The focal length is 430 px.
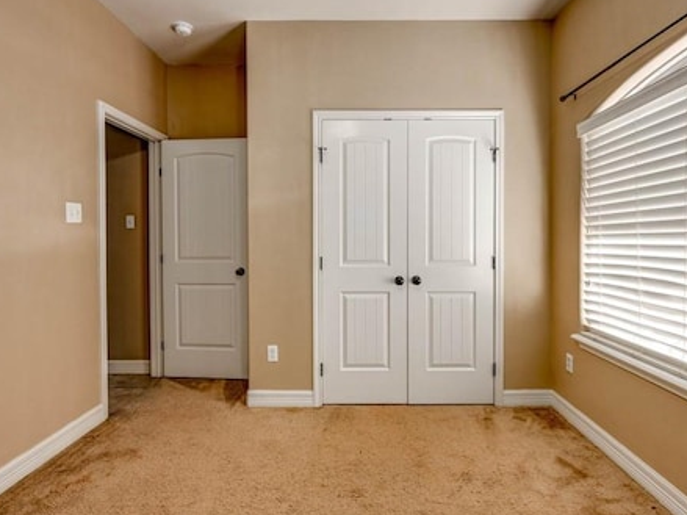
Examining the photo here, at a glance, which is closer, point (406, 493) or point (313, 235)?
point (406, 493)

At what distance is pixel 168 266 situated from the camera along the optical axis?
12.0 ft

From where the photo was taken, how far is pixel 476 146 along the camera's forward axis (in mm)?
2920

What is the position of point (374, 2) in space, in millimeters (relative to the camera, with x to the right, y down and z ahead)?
(202, -1623, 2668)

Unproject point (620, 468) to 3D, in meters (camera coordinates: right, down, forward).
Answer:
(1.40, 1.06, 2.17)

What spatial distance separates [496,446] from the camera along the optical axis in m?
2.43

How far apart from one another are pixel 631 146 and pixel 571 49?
36.8 inches

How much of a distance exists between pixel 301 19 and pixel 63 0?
1.39 metres

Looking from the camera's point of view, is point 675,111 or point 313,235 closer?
point 675,111

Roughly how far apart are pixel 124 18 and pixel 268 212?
1.62m

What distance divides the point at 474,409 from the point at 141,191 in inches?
124

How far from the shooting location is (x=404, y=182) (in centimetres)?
294

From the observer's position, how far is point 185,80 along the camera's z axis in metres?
3.67

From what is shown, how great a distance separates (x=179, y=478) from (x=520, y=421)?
2.01m

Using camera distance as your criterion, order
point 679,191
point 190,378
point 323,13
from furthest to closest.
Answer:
1. point 190,378
2. point 323,13
3. point 679,191

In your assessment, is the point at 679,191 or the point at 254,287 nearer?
the point at 679,191

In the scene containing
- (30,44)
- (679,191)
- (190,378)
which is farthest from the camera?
(190,378)

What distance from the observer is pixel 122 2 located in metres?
2.71

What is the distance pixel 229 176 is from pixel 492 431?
105 inches

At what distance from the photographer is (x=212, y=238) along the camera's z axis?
359cm

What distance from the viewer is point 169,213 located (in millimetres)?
3608

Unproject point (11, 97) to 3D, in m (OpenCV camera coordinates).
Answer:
(-1.59, -0.77, 2.09)

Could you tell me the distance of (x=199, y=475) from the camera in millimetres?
2210
